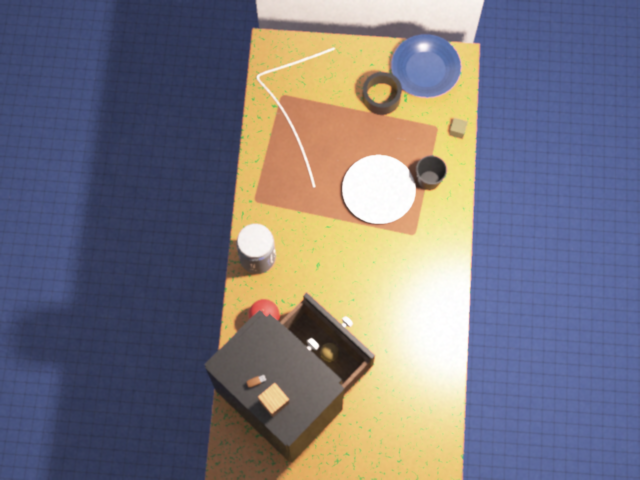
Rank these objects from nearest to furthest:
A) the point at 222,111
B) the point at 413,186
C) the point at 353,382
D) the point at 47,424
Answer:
the point at 353,382, the point at 413,186, the point at 47,424, the point at 222,111

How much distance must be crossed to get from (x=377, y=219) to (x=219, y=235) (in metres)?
0.821

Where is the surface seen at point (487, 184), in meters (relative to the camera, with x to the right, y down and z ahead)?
(0.510, -0.169, 3.682)

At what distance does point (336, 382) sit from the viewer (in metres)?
2.568

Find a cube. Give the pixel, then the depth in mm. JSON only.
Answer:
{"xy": [273, 400], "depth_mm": 2510}

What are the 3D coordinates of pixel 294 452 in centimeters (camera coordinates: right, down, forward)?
(-5.6, 46.9, 266.9)

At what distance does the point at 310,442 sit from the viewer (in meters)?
2.769

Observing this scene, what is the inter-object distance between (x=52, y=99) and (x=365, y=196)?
4.208 ft

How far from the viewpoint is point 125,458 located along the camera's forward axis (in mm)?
3429

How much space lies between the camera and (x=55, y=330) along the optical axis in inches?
139.57

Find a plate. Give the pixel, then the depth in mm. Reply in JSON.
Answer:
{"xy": [426, 65], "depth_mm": 3083}

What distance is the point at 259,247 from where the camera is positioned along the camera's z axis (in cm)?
279.6

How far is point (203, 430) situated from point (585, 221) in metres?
1.295

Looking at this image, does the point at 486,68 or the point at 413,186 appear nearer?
the point at 413,186

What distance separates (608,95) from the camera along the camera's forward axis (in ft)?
12.376

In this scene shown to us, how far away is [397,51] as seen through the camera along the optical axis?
121.09 inches

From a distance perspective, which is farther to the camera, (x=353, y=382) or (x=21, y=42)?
(x=21, y=42)

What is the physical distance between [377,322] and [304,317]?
174mm

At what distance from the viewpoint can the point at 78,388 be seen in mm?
3492
